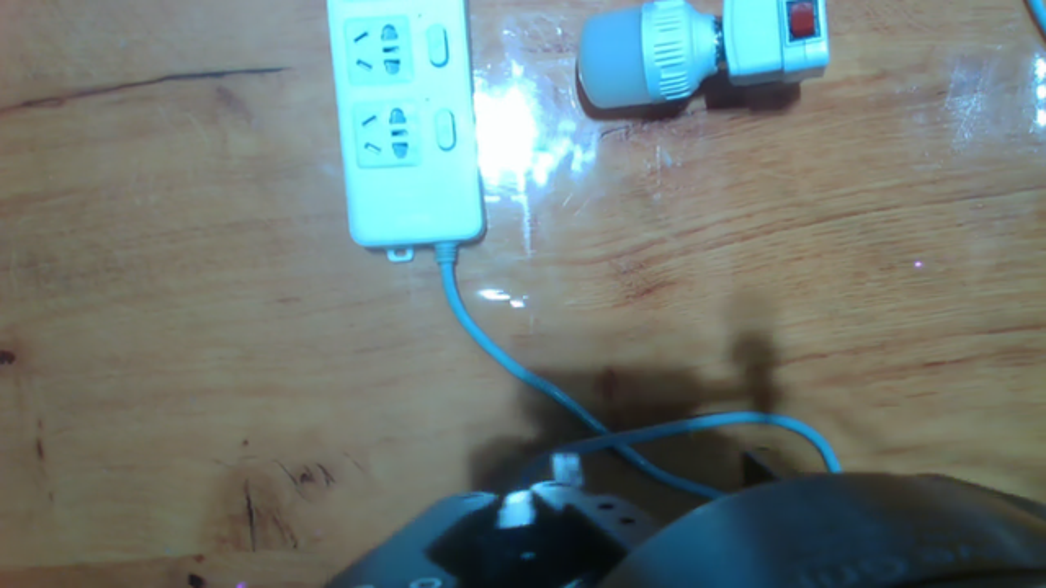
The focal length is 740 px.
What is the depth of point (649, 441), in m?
0.432
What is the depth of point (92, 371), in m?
0.425
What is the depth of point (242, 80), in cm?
41.3
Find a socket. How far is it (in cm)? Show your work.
Position in the image: (376, 35)
Endpoints: (349, 52), (411, 49)
Size in the image = √((411 - 349)² + (52 - 49)²) = 62 px
Physical size ≈ 3.2 cm
Distance = focal length × physical size / size in the image = 740 × 3.2 / 62 = 38.2 cm
